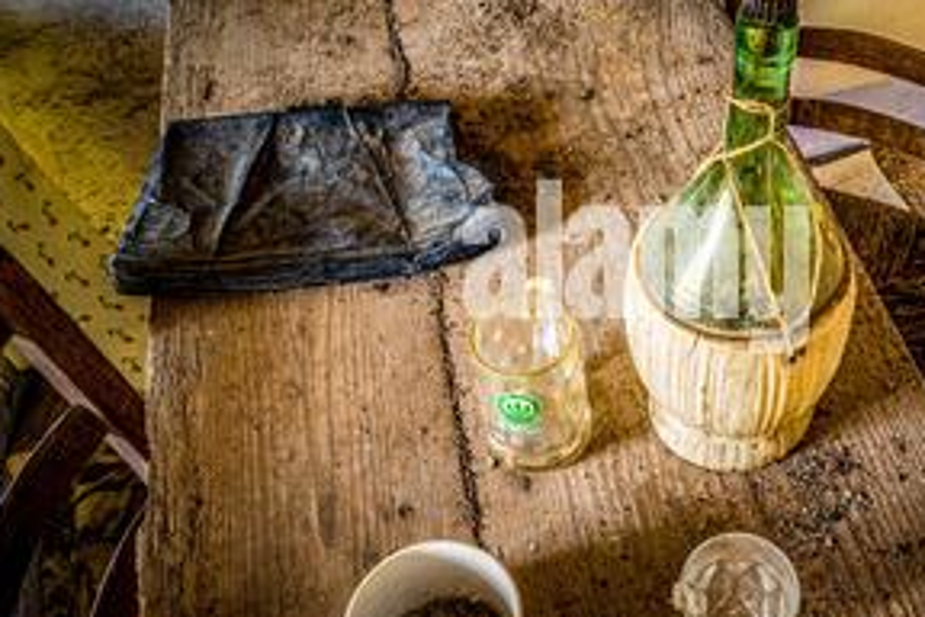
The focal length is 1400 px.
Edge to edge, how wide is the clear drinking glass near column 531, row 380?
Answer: roughly 7.0 cm
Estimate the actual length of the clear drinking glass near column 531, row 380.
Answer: roughly 12.8 cm
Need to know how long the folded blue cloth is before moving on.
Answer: roughly 29.7 cm
